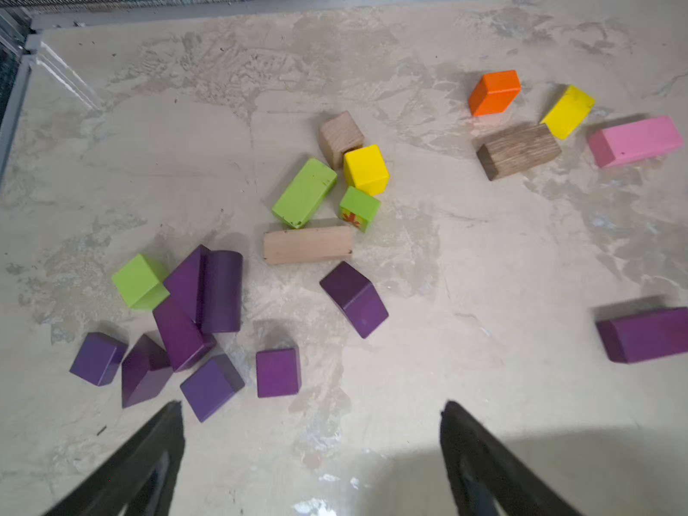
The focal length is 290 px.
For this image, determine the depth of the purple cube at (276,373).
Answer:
20.3 centimeters
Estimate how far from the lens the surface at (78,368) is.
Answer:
20.9 centimeters
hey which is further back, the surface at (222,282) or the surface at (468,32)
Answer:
the surface at (468,32)
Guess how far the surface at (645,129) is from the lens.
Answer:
27.5 centimeters
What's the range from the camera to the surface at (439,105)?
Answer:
29.1 centimeters
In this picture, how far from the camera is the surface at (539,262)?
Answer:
26.1 centimeters
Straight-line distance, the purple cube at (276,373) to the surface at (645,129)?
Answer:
36.1 centimeters
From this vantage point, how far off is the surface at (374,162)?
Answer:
24.1 centimeters
